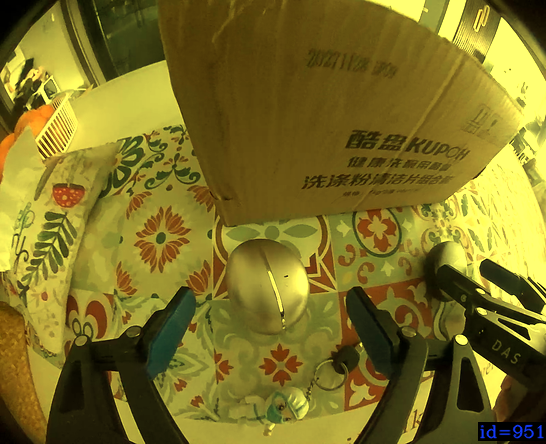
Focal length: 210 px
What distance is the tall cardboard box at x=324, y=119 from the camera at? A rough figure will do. About 3 inches
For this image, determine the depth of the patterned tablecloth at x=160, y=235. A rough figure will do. About 6 inches
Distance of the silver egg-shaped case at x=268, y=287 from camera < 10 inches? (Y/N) Y
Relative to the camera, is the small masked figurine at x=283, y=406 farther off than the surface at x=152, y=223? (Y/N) N
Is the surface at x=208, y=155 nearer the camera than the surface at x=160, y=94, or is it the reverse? The surface at x=208, y=155
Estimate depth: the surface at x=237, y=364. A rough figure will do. About 5 inches
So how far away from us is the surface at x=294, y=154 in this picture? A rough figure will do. About 3 inches
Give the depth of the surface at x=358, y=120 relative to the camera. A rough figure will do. About 3 inches
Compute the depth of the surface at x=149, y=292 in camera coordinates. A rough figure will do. About 6 inches
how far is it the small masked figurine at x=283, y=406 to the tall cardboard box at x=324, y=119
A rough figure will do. About 6 inches
